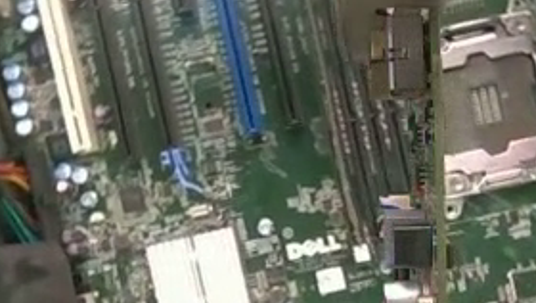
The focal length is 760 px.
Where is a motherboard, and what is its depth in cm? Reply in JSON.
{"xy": [224, 160], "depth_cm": 37.5}
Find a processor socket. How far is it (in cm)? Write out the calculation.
Pixel: (506, 131)
Opposite edges: (474, 22), (511, 185)
Span in the image = sqrt((511 - 474)^2 + (185 - 22)^2) = 167 px
Physical span: about 8.3 cm
Distance from the camera = focal length * physical span / span in the image = 760 * 8.3 / 167 = 37.8 cm
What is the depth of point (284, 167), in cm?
37.6
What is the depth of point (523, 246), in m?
0.381
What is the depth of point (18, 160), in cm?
35.0
